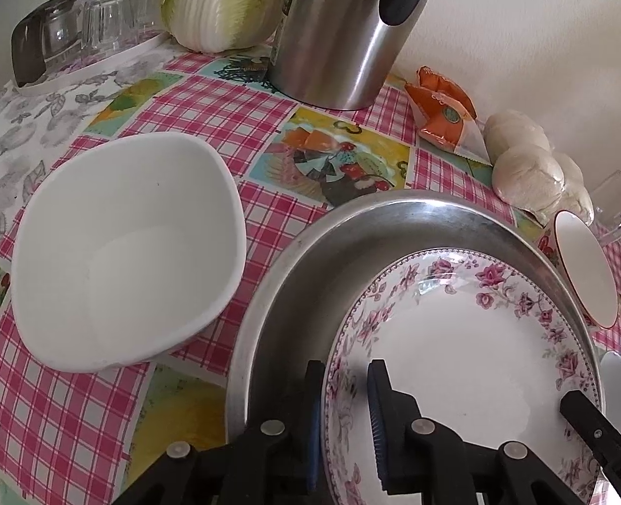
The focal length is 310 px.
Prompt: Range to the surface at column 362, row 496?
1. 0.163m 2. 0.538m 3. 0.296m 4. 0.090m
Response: 4.

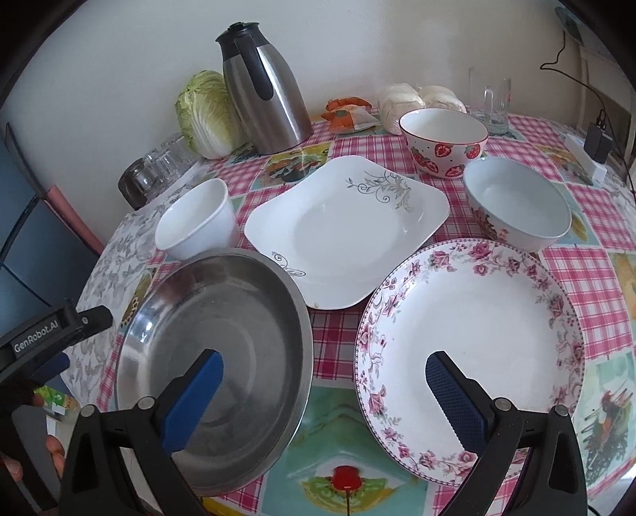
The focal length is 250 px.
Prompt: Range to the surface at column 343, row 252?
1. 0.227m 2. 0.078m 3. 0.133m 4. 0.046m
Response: 1.

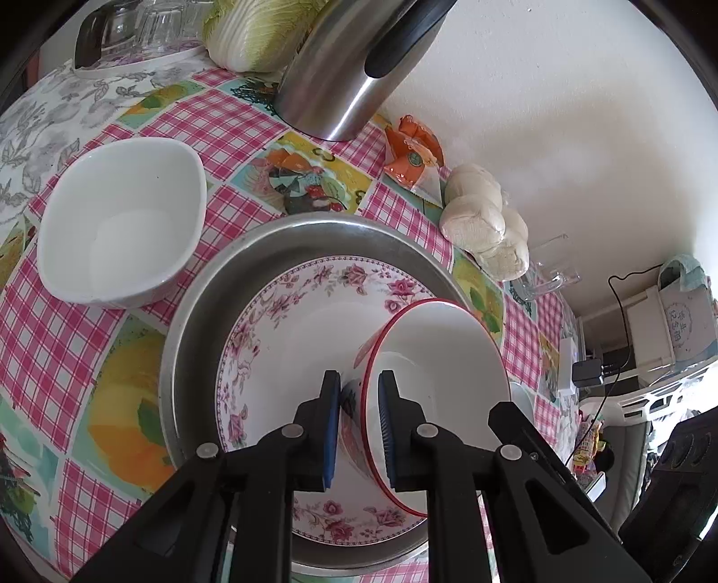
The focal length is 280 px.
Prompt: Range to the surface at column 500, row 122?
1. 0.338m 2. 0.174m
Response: 1.

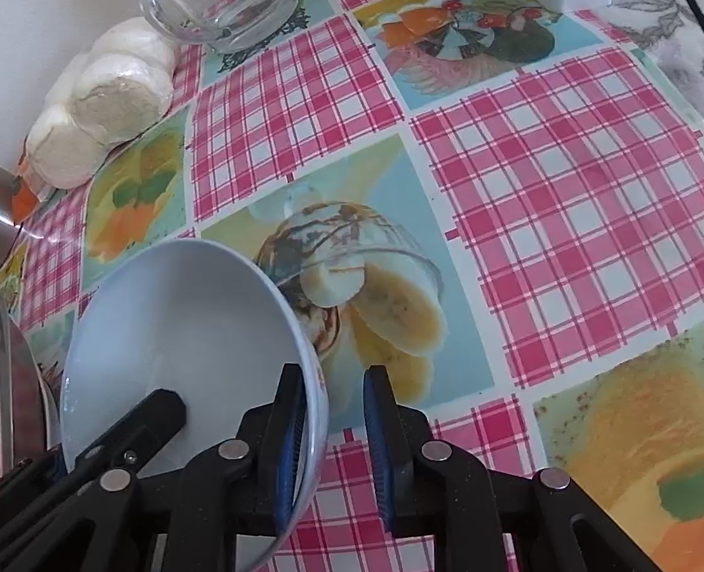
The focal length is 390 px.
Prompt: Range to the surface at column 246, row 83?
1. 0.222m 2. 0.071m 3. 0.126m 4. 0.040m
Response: 1.

